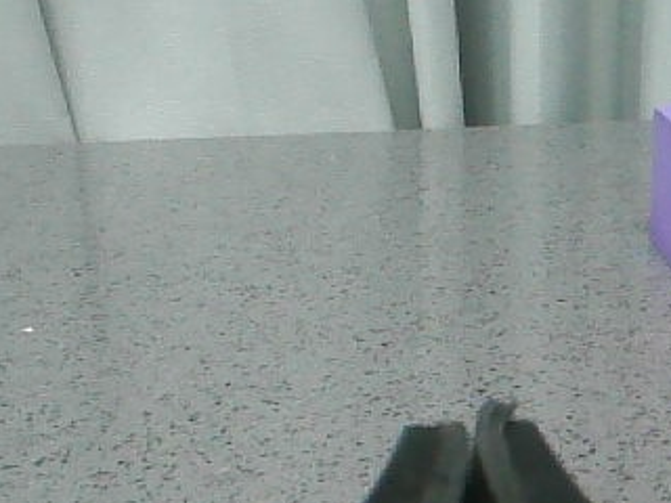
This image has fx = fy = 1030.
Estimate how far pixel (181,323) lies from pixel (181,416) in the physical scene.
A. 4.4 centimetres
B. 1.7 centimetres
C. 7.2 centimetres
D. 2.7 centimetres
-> C.
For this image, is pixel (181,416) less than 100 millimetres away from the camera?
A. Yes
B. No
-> B.
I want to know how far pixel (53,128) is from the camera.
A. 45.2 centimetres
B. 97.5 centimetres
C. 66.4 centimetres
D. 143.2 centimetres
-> C.
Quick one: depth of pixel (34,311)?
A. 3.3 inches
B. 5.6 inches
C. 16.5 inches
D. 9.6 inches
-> C.
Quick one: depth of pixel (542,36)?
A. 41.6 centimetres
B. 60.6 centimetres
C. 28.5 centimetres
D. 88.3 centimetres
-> B.
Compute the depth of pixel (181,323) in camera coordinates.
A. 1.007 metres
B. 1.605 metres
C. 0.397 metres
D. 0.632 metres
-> C.
